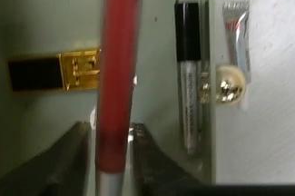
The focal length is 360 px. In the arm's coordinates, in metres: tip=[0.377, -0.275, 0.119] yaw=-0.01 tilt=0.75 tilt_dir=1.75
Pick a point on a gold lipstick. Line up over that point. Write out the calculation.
Gold lipstick: pixel (57, 72)
Going straight down, the gripper lands at: (109, 130)
Gap right in the picture ≈ -0.046 m
Gap up in the picture ≈ 0.017 m
Picture right, in the arm's axes = (cos(yaw), sin(yaw)) = (cos(-0.01), sin(-0.01)) = (1.000, -0.010)
Picture up, in the arm's axes = (-sin(yaw), cos(yaw)) = (0.010, 1.000)
Move = gap right × picture right + gap up × picture up = -0.046 × (1.000, -0.010) + 0.017 × (0.010, 1.000) = (-0.046, 0.017) m
New position = tip + move = (0.377, -0.275) + (-0.046, 0.017) = (0.331, -0.258) m
Length of the move = √((-0.046)² + 0.017²) = 0.049 m
Lined up already (within 0.02 m)? 0.049 ≥ 0.02, so no
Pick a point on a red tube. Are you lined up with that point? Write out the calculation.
Red tube: pixel (118, 51)
Going straight down, the gripper lands at: (109, 130)
Gap right in the picture ≈ 0.008 m
Gap up in the picture ≈ 0.034 m
Picture right, in the arm's axes = (cos(yaw), sin(yaw)) = (cos(-0.01), sin(-0.01)) = (1.000, -0.010)
Picture up, in the arm's axes = (-sin(yaw), cos(yaw)) = (0.010, 1.000)
Move = gap right × picture right + gap up × picture up = 0.008 × (1.000, -0.010) + 0.034 × (0.010, 1.000) = (0.008, 0.034) m
New position = tip + move = (0.377, -0.275) + (0.008, 0.034) = (0.385, -0.241) m
Length of the move = √(0.008² + 0.034²) = 0.035 m
Lined up (within 0.02 m)? 0.035 ≥ 0.02, so no
